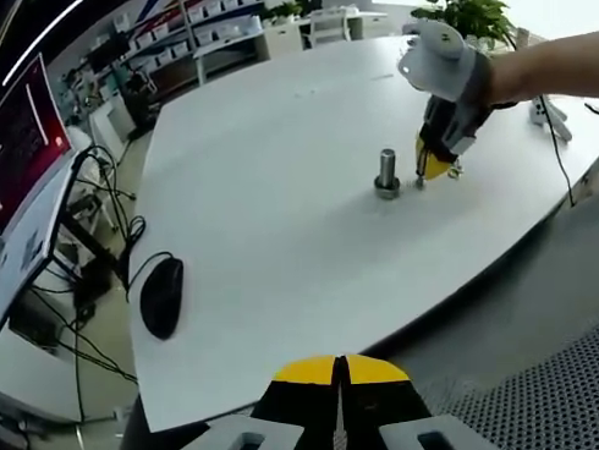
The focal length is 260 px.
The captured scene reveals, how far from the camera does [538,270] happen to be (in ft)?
0.724

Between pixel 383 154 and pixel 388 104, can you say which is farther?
pixel 388 104

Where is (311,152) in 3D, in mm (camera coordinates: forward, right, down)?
(452, 19, -130)

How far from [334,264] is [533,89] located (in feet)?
1.014

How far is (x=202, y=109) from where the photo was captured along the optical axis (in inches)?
30.64

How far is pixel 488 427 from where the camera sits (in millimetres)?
136

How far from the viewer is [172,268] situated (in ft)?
1.073

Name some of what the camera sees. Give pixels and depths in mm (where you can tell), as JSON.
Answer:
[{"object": "potted plant", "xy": [467, 4]}, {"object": "black mouse", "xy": [161, 295], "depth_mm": 292}, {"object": "mesh chair", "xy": [566, 373]}]

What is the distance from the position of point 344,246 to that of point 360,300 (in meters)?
0.073

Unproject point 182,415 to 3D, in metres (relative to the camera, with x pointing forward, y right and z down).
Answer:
(0.216, -0.144, 0.210)

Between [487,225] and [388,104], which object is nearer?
[487,225]

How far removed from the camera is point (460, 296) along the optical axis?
9.46 inches

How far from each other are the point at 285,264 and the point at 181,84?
18.842ft

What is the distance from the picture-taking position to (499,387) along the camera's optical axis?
160 mm

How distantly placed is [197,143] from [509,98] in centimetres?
63.3

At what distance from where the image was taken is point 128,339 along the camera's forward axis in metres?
1.262

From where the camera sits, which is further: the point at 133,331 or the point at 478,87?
the point at 133,331

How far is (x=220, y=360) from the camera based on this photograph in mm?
252
